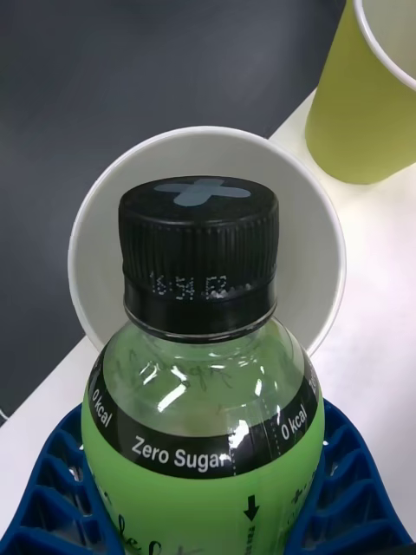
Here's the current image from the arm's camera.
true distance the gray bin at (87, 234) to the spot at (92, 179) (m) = 1.1
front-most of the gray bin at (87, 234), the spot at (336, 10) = gray bin at (87, 234)
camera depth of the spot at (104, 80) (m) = 1.3
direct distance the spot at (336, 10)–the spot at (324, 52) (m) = 0.2
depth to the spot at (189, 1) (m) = 1.4
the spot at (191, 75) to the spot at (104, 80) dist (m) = 0.3
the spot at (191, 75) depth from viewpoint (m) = 1.3
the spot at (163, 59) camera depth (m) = 1.4
